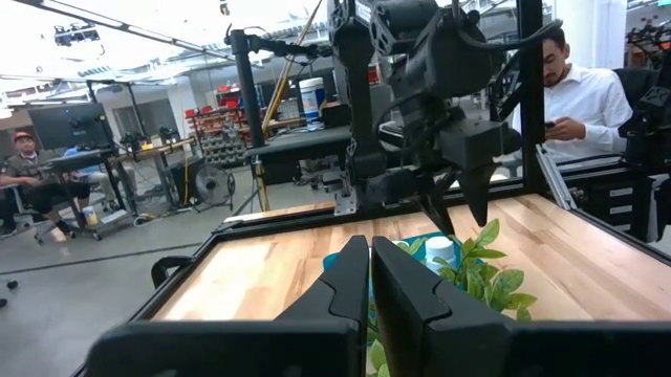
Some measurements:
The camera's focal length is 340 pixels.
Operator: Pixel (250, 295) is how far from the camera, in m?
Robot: 0.567 m
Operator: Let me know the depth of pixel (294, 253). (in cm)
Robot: 68.6 cm
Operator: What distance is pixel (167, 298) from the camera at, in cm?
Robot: 59.8 cm
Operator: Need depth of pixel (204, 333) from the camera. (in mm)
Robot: 35 mm
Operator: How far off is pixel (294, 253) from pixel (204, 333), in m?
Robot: 0.665 m
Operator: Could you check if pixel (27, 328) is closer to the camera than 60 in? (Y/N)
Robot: N
